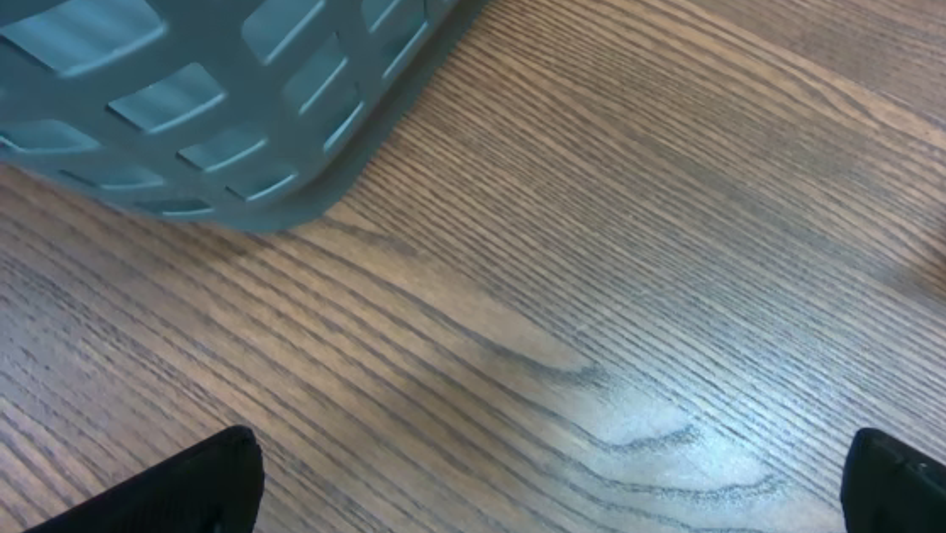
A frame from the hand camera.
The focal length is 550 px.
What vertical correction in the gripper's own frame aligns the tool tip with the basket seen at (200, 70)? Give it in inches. Move the gripper 2.3 in up.
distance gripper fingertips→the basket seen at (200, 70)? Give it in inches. My estimate: 4.3 in.
